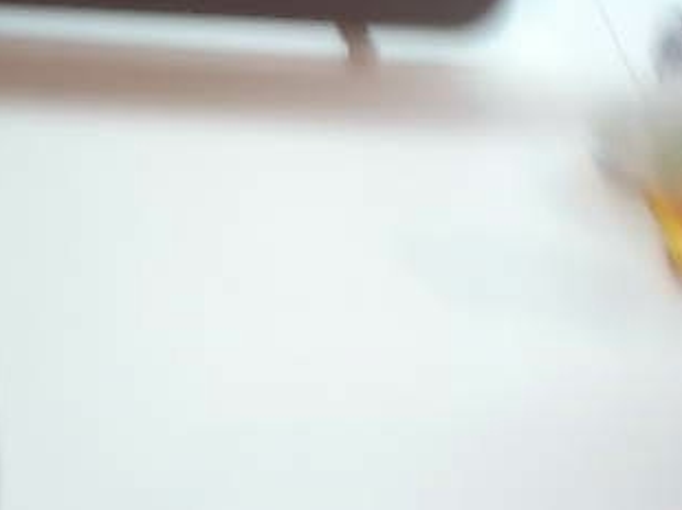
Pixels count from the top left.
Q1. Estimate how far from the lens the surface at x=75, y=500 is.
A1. approx. 39.6 centimeters

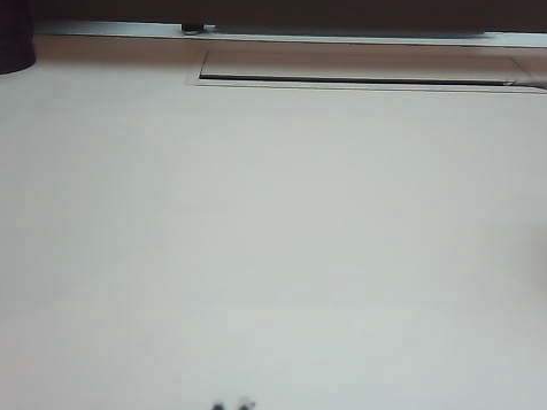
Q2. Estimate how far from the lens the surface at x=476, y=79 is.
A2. approx. 57.6 centimeters

